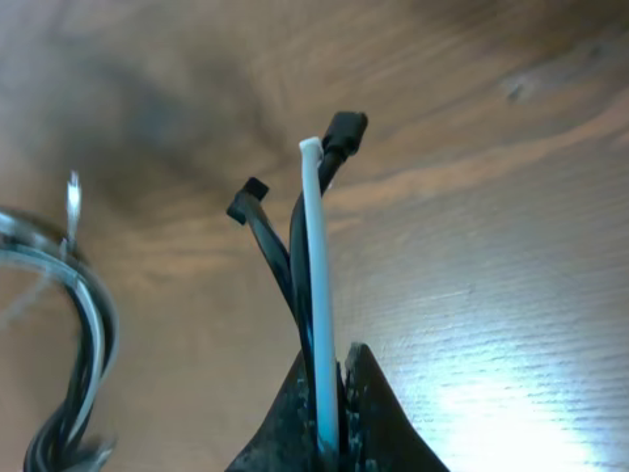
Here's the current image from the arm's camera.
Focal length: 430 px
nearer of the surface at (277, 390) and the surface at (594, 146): The surface at (594, 146)
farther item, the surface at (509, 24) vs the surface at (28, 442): The surface at (28, 442)
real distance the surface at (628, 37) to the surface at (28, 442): 0.650 m
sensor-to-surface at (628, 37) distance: 0.193 m
